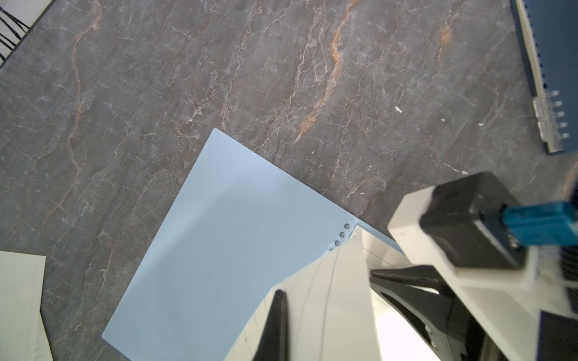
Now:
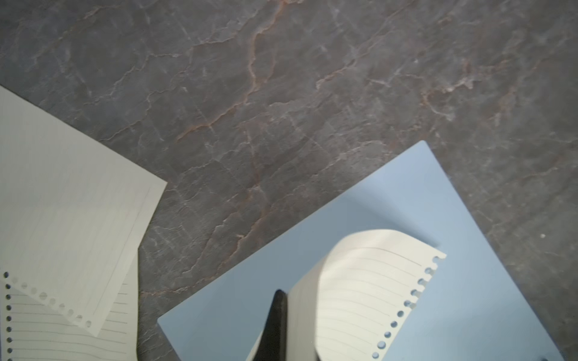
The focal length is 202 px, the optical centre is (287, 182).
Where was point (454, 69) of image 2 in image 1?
[188, 107]
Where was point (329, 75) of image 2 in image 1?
[119, 143]
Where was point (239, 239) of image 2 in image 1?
[103, 272]
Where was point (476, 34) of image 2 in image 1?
[192, 83]
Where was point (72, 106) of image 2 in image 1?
out of view
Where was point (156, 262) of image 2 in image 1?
[55, 315]
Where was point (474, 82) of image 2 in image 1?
[202, 110]
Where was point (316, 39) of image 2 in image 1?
[104, 125]
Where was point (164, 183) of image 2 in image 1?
[44, 257]
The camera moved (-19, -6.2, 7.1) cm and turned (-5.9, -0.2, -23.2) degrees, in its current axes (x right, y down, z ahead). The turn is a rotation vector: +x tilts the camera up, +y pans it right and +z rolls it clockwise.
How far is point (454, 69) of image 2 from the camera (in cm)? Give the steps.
In image 1: (188, 107)
Lens distortion: small, but non-square pixels can throw off triangulation
Depth ≈ 14.8 cm
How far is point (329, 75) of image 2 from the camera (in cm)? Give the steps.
In image 1: (119, 143)
Lens distortion: small, but non-square pixels can throw off triangulation
Depth ≈ 15.6 cm
